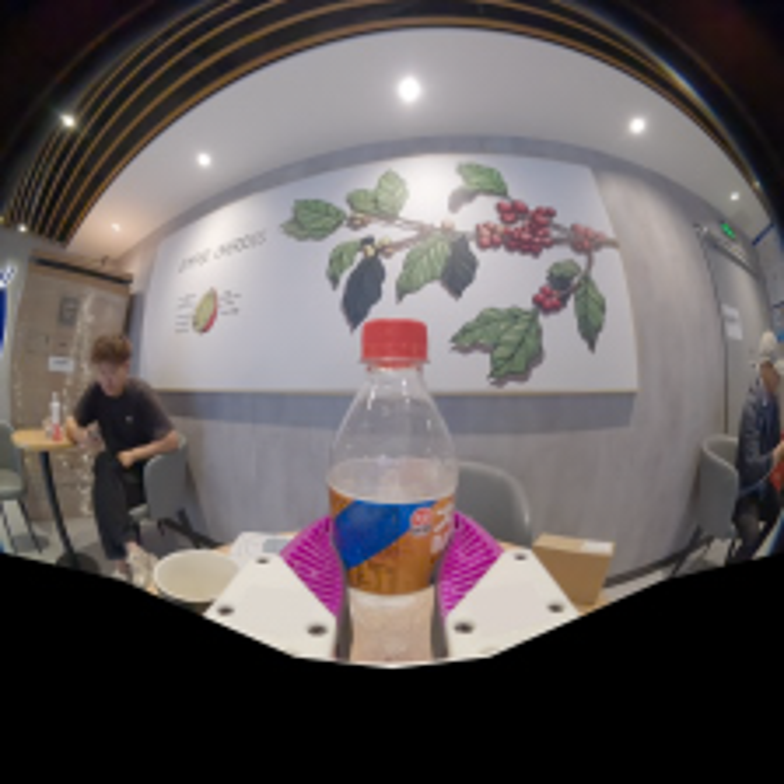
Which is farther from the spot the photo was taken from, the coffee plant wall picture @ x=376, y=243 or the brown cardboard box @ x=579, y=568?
coffee plant wall picture
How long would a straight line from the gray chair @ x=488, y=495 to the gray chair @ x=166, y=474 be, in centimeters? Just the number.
159.8
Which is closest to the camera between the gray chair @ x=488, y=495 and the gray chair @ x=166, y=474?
gray chair @ x=488, y=495
